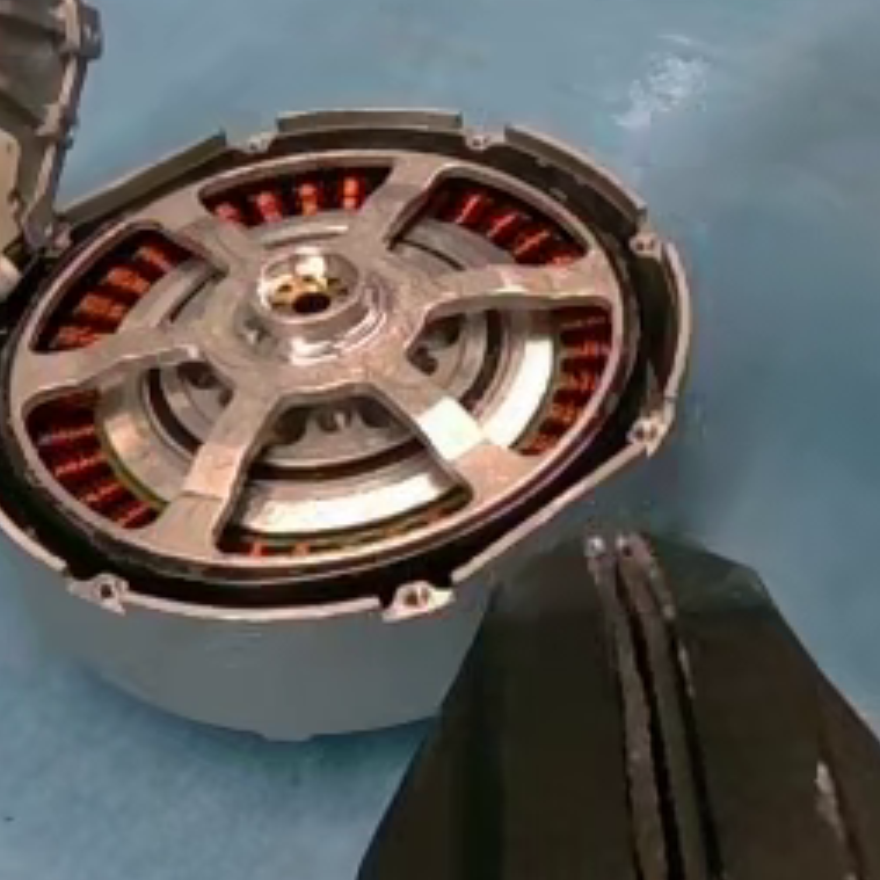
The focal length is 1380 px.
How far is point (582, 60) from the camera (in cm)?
26.1
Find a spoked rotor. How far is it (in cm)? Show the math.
Location: (300, 373)
Edge pixels: (4, 415), (635, 306)
Span in the image = √((635 − 4)² + (415 − 306)²) = 640 px
Physical span ≈ 7.7 cm
Depth = focal length × physical span / span in the image = 1380 × 7.7 / 640 = 16.6 cm
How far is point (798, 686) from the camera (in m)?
0.078
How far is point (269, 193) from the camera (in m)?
0.192
